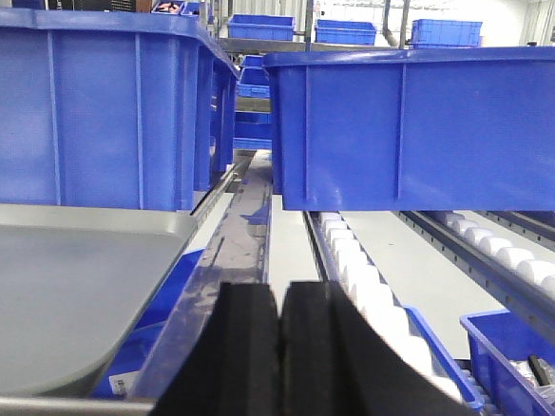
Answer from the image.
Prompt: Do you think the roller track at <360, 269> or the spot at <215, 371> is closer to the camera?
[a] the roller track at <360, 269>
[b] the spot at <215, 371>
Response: b

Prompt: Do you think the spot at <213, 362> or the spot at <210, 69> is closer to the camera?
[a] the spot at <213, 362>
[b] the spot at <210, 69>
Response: a

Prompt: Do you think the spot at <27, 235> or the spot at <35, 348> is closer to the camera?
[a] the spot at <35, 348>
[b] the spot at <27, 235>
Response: a

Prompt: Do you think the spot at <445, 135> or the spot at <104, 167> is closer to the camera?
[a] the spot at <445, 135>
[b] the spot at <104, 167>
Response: b

